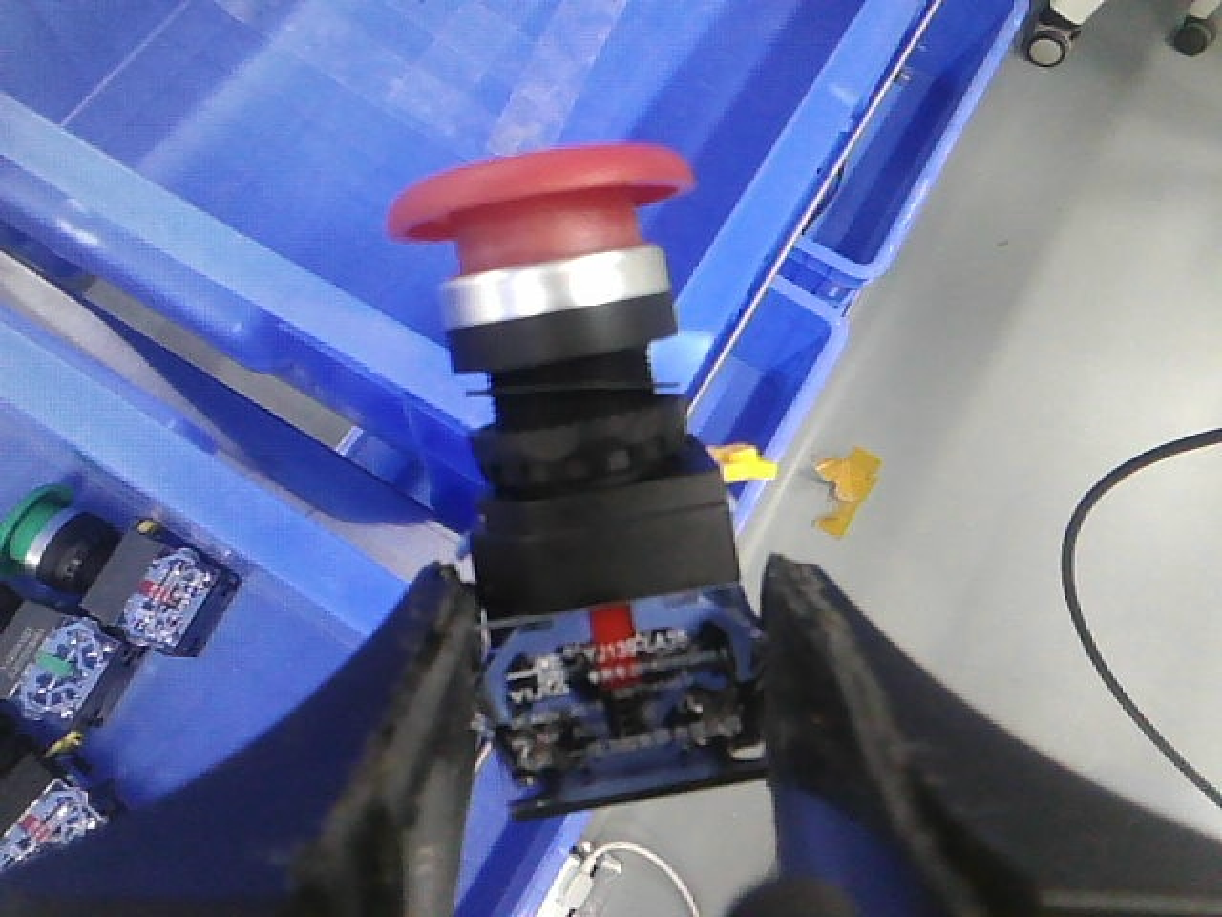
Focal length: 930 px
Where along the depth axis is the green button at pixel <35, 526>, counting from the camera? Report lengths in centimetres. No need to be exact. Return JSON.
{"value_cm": 34}

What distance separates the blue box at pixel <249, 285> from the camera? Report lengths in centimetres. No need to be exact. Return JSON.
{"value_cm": 25}

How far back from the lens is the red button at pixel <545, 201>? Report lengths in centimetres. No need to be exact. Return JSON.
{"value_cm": 11}

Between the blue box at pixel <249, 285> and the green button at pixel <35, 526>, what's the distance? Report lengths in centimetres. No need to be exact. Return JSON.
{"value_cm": 17}

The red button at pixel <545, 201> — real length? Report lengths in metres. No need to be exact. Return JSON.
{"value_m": 0.04}

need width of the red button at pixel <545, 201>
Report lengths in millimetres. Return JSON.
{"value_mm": 13}

